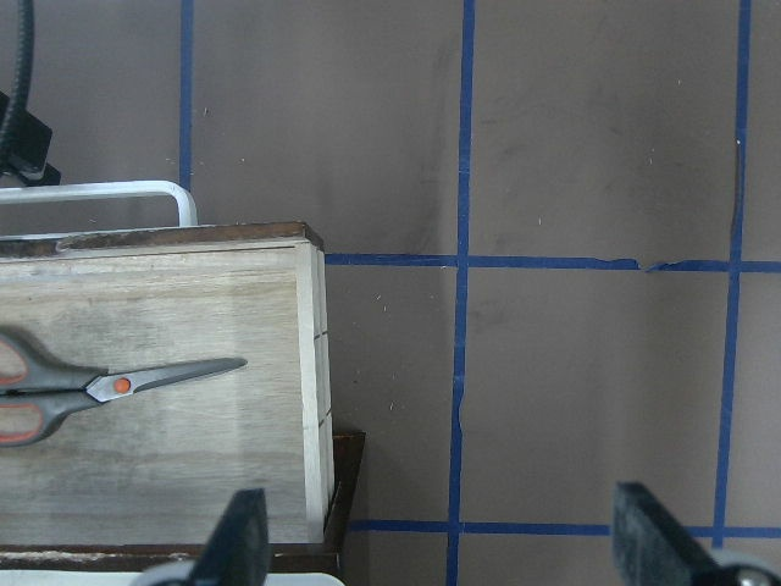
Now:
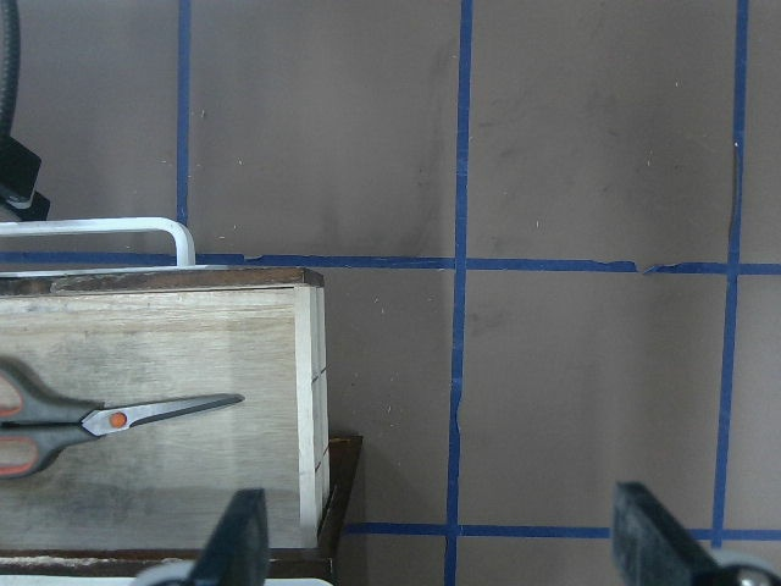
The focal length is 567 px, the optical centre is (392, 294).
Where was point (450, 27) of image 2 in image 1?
[453, 25]
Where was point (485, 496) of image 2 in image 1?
[486, 493]
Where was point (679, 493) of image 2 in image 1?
[680, 491]
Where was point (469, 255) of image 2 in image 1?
[471, 253]
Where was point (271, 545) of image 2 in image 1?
[274, 541]
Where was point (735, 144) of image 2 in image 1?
[737, 142]
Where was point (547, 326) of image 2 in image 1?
[549, 324]
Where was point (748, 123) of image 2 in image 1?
[750, 121]
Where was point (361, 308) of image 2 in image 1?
[364, 305]
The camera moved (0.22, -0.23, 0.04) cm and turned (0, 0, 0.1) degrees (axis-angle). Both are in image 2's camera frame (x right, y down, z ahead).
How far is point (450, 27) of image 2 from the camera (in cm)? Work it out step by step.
Same point in image 1: (453, 25)
Lens distortion: small
With the camera's turn undone = (453, 25) rotated by (0, 0, -0.1) degrees = (453, 25)
Shift in x = 453 − 450 = 3 px, too small to triangulate
Estimated depth ≈ 48.4 cm
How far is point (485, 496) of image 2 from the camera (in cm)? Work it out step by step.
Same point in image 1: (486, 493)
Lens distortion: small
With the camera's turn undone = (486, 493) rotated by (0, 0, -0.1) degrees = (486, 493)
Shift in y = 493 − 496 = -3 px, too small to triangulate
Estimated depth ≈ 51.1 cm
